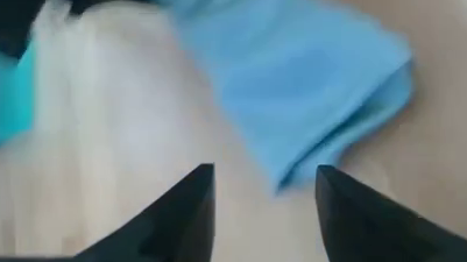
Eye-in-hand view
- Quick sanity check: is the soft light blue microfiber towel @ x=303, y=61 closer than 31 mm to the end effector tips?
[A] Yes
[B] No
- [B] No
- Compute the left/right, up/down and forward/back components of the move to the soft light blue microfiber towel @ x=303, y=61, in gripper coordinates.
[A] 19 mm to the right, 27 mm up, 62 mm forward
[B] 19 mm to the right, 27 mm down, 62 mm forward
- [A] 19 mm to the right, 27 mm up, 62 mm forward
